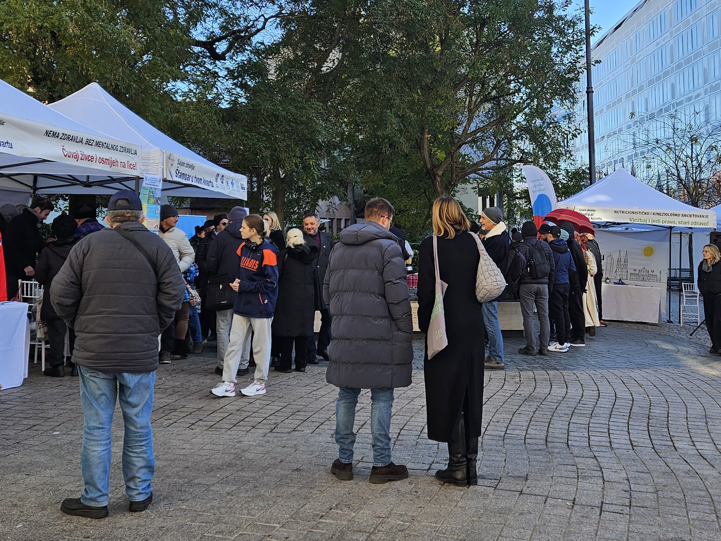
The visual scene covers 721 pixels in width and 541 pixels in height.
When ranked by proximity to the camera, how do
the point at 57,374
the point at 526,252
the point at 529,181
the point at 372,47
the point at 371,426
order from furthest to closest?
the point at 372,47 > the point at 529,181 > the point at 526,252 > the point at 57,374 > the point at 371,426

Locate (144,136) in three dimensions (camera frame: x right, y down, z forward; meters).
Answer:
(-2.91, -1.84, 12.05)

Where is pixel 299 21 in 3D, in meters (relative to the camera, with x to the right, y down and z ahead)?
(-1.55, -6.32, 22.04)

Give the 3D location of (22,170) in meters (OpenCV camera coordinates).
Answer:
(-4.01, -1.21, 10.71)

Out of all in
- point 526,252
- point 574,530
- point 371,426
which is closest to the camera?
point 574,530

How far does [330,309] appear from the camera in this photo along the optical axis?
19.4ft

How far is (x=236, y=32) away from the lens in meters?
21.4

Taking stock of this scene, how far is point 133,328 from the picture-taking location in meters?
5.07

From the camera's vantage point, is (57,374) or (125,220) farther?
(57,374)

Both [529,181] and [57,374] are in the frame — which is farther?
[529,181]

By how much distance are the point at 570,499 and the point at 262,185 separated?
1607 centimetres

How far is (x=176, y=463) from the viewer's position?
6.39 m

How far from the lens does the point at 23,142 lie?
8020 mm

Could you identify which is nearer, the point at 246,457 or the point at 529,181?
the point at 246,457

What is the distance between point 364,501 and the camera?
5.56 m

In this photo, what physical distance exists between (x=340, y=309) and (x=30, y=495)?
84.1 inches

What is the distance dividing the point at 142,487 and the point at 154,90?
12705 millimetres

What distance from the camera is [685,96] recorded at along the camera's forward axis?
6547cm

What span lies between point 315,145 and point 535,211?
244 inches

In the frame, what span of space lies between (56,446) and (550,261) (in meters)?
8.07

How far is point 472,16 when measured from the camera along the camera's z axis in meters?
22.9

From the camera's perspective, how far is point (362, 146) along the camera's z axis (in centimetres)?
2263

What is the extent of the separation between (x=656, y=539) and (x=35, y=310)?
8.52 meters
